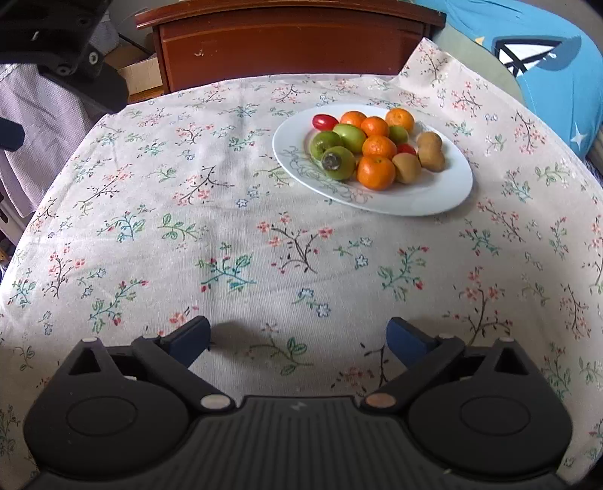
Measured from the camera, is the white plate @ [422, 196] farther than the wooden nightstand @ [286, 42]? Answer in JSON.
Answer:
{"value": false}
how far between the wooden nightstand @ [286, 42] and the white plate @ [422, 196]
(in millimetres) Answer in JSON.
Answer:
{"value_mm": 336}
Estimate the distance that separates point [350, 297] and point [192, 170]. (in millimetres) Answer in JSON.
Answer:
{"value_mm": 196}
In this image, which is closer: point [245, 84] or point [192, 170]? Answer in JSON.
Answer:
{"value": "point [192, 170]"}
